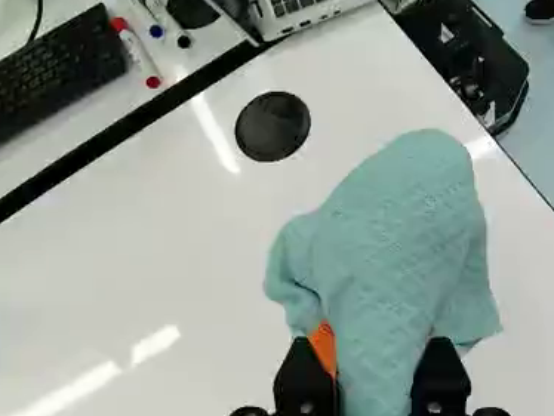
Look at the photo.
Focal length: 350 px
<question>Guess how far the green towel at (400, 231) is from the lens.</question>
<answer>112 millimetres.</answer>
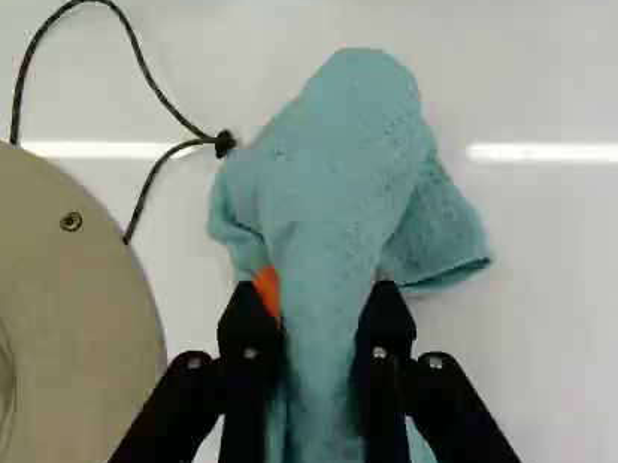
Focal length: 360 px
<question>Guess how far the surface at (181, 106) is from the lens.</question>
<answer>241 millimetres.</answer>
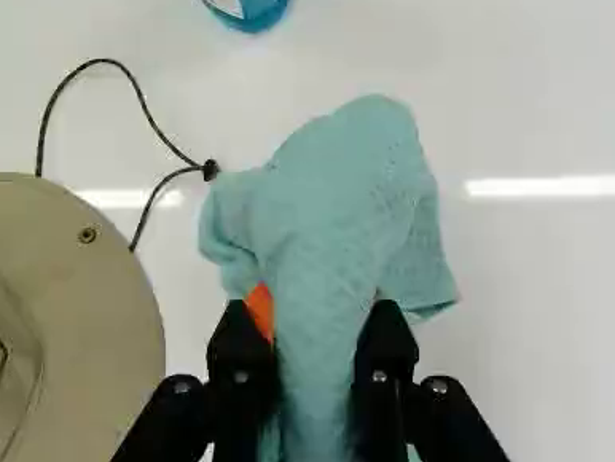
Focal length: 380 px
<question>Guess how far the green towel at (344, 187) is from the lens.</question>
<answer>118 millimetres.</answer>
